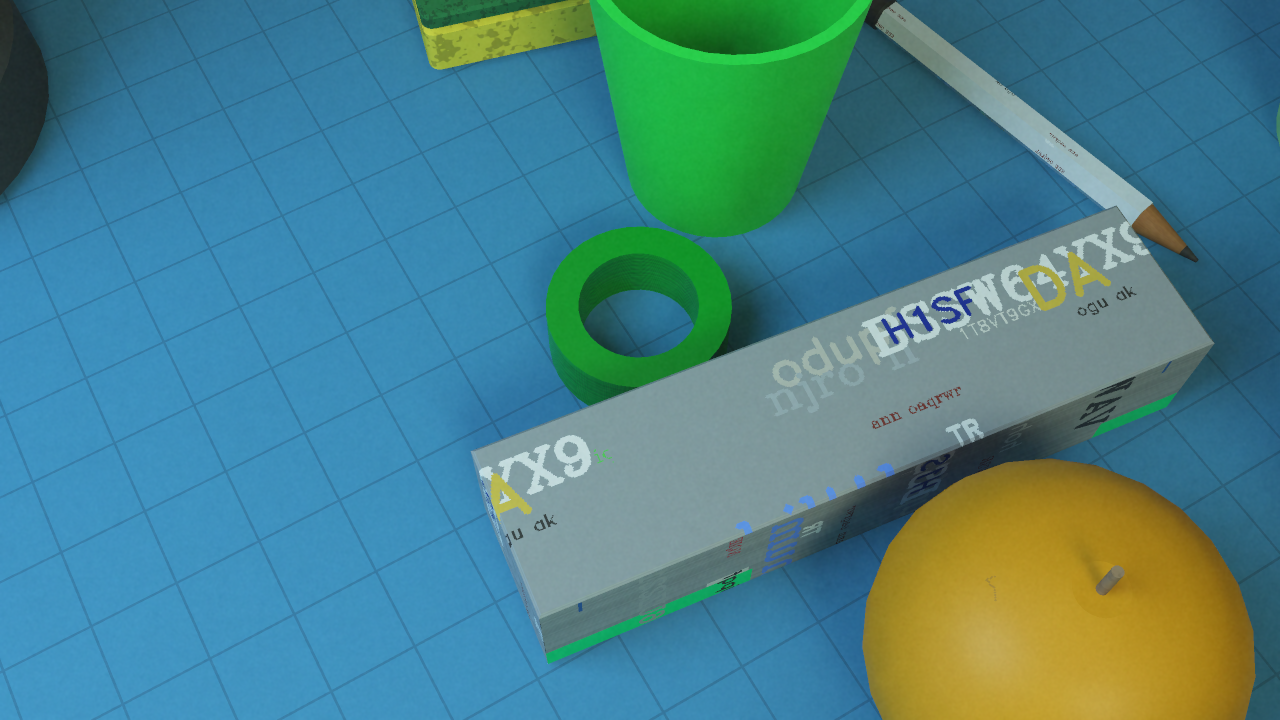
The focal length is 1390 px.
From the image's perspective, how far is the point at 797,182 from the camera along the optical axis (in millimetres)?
399

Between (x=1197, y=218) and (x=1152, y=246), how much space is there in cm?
1.8

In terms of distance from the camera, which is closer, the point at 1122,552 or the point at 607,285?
the point at 1122,552

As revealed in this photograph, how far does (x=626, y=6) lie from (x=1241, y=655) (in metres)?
0.219

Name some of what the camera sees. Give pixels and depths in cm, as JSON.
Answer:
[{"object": "pencil", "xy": [1023, 123], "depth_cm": 41.0}, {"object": "box", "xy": [832, 428], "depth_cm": 33.3}]

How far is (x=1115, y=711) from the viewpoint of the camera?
0.878ft

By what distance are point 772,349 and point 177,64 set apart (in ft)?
0.710

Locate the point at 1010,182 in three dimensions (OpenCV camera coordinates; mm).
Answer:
(109, -52, 412)

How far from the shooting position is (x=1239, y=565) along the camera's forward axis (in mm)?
356

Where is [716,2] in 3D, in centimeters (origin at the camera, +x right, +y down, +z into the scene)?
(2.2, -10.1, 39.2)

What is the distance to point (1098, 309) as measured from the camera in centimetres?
34.8

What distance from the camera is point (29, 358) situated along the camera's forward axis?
383mm

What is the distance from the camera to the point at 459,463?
369 millimetres

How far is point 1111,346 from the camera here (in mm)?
343

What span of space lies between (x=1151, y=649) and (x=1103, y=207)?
16.9 centimetres

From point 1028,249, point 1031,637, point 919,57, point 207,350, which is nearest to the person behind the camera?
point 1031,637

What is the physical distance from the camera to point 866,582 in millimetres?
353

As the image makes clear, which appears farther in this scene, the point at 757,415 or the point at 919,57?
the point at 919,57
